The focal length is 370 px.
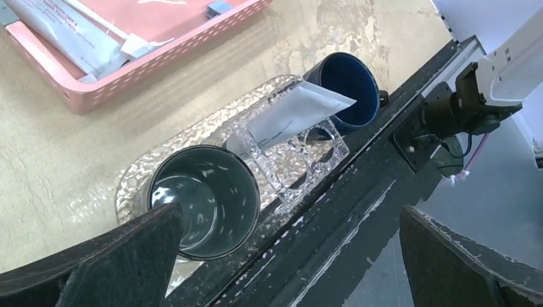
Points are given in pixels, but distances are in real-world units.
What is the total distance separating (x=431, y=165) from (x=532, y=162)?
0.340 m

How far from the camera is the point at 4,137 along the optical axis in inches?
12.77

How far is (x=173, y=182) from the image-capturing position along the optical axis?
0.360m

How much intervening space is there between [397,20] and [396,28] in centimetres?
1.8

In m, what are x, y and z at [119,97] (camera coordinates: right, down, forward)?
(-0.146, -0.055, 0.376)

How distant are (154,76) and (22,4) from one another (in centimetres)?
11.9

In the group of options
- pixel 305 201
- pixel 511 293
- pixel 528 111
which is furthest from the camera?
pixel 528 111

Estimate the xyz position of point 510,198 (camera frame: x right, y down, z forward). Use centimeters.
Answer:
(45.2, 8.5, 66.1)

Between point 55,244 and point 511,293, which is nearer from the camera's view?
point 511,293

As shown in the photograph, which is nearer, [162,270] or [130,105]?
[162,270]

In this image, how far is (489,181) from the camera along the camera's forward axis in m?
0.641

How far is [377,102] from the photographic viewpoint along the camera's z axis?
0.423 metres

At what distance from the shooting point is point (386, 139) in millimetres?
540

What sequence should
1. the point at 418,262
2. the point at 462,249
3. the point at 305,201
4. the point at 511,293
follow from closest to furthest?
the point at 511,293
the point at 462,249
the point at 418,262
the point at 305,201

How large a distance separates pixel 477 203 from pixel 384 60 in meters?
0.293

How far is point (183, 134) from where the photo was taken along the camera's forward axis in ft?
1.298

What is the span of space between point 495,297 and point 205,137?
0.359m

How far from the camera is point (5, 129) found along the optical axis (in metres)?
0.326

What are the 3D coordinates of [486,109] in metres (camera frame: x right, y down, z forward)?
(0.278, -0.057, 0.456)

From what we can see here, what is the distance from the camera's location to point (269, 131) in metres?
0.319

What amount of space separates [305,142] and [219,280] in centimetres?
19.1

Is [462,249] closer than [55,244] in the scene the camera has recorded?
Yes

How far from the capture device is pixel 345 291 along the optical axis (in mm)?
435
